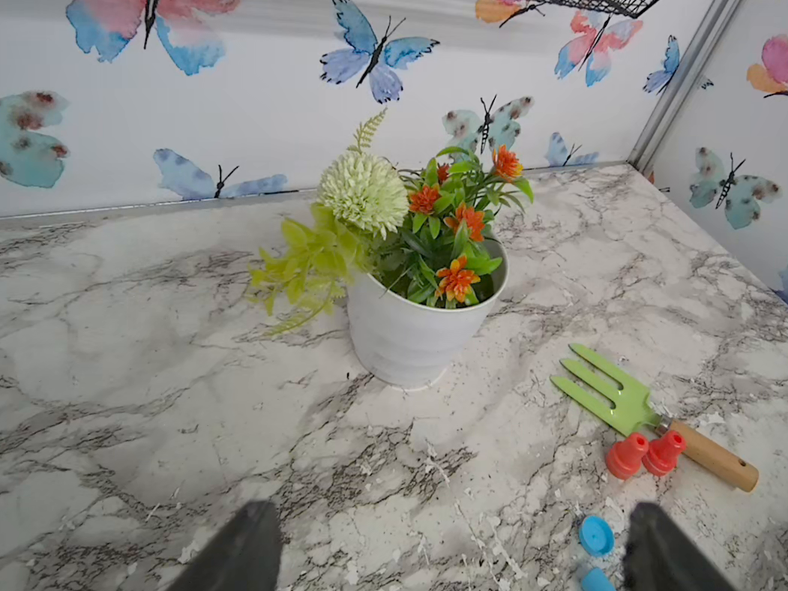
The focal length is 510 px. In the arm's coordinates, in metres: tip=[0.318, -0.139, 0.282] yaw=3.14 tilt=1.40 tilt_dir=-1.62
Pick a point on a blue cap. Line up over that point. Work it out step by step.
Blue cap: at (597, 534)
Where the gripper would land: below the picture
Offset right in the picture ≈ 0.196 m
Offset up in the picture ≈ 0.133 m
Picture right, in the arm's axes = (cos(yaw), sin(yaw)) = (cos(3.14), sin(3.14)) = (-1.000, 0.002)
Picture up, in the arm's axes = (-sin(yaw), cos(yaw)) = (-0.002, -1.000)
Move = offset right * picture right + offset up * picture up = 0.196 * (-1.000, 0.002) + 0.133 * (-0.002, -1.000) = (-0.196, -0.133) m
Goal = tip + move = (0.318, -0.139) + (-0.196, -0.133) = (0.122, -0.272) m
Distance to move = sqrt((-0.196)^2 + (-0.133)^2) = 0.237 m
Lined up to begin with (within 0.02 m)? 0.237 >= 0.02, so no
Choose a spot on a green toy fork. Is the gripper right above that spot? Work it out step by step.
Green toy fork: at (611, 393)
Where the gripper would land: below the picture
Offset right in the picture ≈ 0.242 m
Offset up in the picture ≈ 0.259 m
Picture right, in the arm's axes = (cos(yaw), sin(yaw)) = (cos(3.14), sin(3.14)) = (-1.000, 0.002)
Picture up, in the arm's axes = (-sin(yaw), cos(yaw)) = (-0.002, -1.000)
Move = offset right * picture right + offset up * picture up = 0.242 * (-1.000, 0.002) + 0.259 * (-0.002, -1.000) = (-0.243, -0.259) m
Goal = tip + move = (0.318, -0.139) + (-0.243, -0.259) = (0.075, -0.398) m
Distance to move = sqrt((-0.243)^2 + (-0.259)^2) = 0.355 m
Lined up (within 0.02 m)? 0.355 >= 0.02, so no
